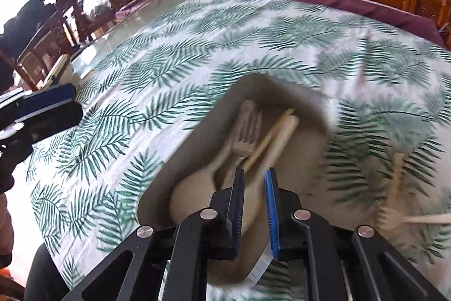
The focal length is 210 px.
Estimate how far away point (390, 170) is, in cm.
20.1
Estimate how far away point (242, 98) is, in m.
0.250
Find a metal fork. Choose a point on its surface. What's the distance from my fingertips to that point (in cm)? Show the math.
Where the fingertips would meet: pixel (256, 180), depth: about 12.9 cm
Metal fork: pixel (245, 140), depth: about 24.2 cm
Ahead = object depth - fingertip depth = 24.2 - 12.9 = 11.3 cm
Right of the fingertips: about -1.2 cm
Down from the fingertips: about -1.7 cm
Total distance = sqrt(ahead^2 + right^2 + down^2) = sqrt(11.3^2 + (-1.2)^2 + (-1.7)^2) = 11.5 cm
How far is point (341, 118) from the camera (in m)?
0.253
